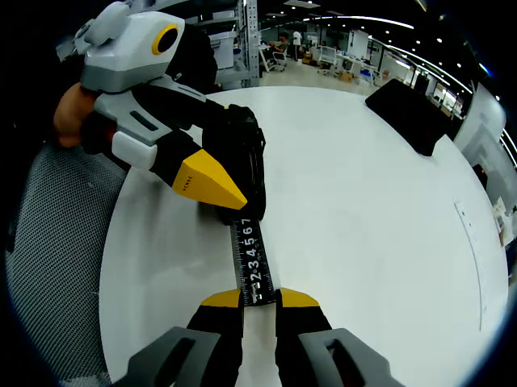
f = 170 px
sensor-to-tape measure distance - 13.2 centimetres
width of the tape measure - 2.5 centimetres
